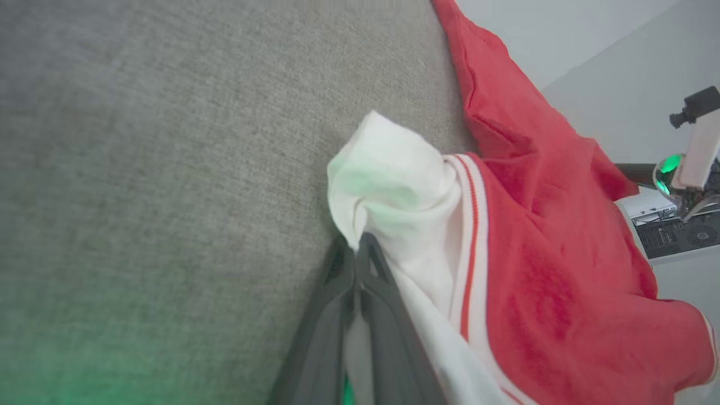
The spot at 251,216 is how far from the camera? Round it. approx. 0.07 metres
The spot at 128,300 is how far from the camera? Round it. approx. 0.06 metres
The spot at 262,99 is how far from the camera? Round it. approx. 0.09 metres
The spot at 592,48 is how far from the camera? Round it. approx. 0.51 metres
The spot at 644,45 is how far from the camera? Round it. approx. 0.49 metres
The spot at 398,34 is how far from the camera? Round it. approx. 0.14 metres
